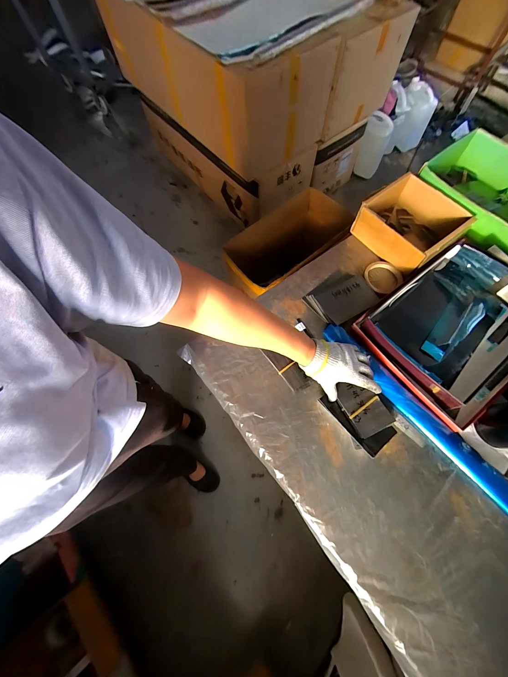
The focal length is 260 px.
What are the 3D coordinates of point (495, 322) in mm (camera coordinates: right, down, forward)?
(543, -33, 554)

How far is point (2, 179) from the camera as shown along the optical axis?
5.72 inches

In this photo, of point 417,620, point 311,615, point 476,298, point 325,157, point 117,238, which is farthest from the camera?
point 325,157

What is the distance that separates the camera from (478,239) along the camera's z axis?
61.1 centimetres

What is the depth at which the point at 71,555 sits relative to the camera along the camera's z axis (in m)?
0.941

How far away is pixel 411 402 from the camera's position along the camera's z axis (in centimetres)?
49.1

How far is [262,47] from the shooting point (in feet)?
3.478

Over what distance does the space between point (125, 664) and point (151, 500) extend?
18.86 inches

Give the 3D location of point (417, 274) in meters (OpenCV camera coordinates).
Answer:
(0.368, -0.140, 0.562)

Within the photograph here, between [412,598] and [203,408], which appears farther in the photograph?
[203,408]

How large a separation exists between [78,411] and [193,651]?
1239mm

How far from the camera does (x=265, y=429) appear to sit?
498 mm

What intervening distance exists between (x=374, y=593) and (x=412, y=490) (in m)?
0.173

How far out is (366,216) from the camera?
598 mm

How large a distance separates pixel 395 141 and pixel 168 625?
287.1 centimetres

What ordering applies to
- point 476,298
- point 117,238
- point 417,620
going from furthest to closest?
point 476,298 → point 417,620 → point 117,238

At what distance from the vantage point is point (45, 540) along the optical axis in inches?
37.85

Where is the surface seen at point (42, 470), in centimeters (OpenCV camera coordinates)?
(-18.7, 11.8, 22.9)

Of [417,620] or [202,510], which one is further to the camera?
[202,510]

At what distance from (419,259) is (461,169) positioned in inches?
16.10

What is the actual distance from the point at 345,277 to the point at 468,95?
88.42 inches

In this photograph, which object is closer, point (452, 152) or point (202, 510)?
point (452, 152)

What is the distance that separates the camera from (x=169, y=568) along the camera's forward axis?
1030 millimetres
